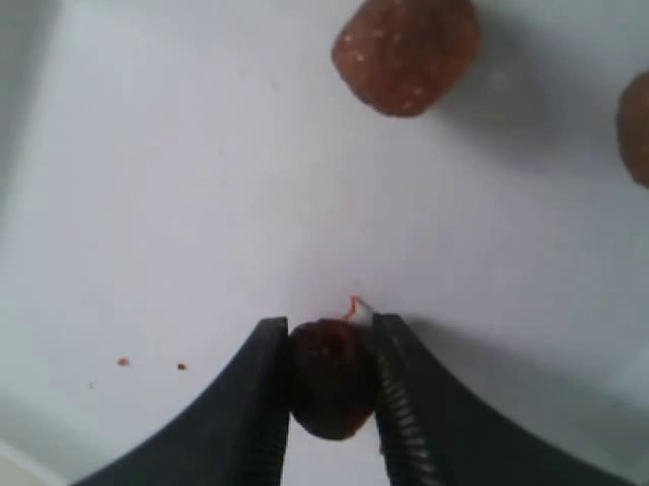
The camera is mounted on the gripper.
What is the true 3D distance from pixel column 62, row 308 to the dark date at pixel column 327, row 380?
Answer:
9.2 cm.
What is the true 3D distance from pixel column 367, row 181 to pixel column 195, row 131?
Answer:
4.4 cm.
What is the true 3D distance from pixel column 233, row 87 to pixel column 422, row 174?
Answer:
4.8 cm.
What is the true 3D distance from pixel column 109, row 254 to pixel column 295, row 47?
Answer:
7.9 cm.
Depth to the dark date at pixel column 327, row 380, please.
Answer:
10.8 cm.
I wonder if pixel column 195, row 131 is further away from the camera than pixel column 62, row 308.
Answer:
Nope.
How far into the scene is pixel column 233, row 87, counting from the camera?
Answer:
11.5 cm.
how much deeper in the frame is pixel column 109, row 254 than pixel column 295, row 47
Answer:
3.2 cm.
